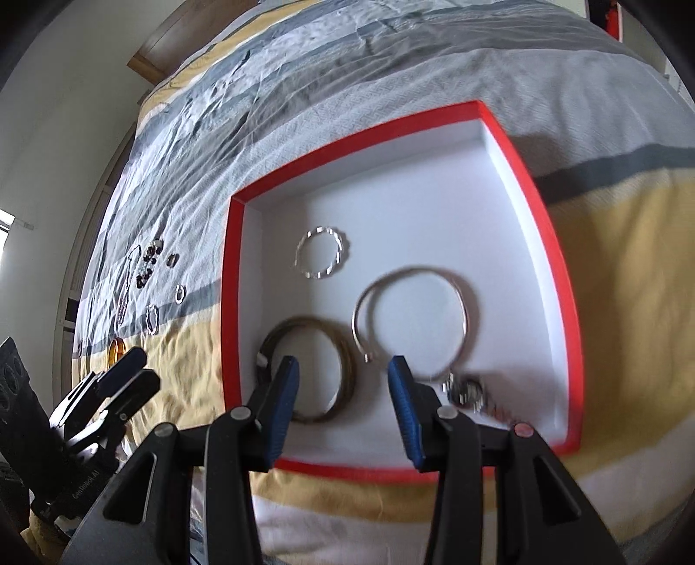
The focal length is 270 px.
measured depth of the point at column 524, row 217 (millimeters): 125
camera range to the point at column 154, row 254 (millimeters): 337
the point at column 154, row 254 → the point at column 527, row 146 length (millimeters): 474
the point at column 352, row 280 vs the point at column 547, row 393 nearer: point at column 547, row 393
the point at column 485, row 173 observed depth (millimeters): 150
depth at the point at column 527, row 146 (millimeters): 136
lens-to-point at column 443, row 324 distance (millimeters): 147
